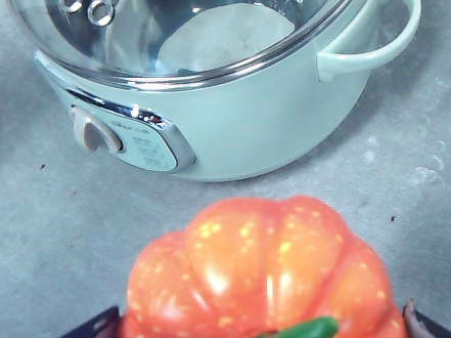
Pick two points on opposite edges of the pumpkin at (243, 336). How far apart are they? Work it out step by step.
True size ~ 6.6 cm
Opposite edges: (118, 336), (407, 336)
Size in the image = 407 - 118 = 289 px
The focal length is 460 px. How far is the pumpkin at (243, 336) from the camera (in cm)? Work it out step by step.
Distance from the camera = focal length * true size / size in the image = 460 * 6.6 / 289 = 10.5 cm
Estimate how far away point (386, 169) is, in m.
0.365
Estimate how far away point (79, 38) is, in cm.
32.4
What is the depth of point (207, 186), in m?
0.383
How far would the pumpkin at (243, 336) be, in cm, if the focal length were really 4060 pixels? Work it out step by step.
Distance from the camera = focal length * true size / size in the image = 4060 * 6.6 / 289 = 92.7 cm
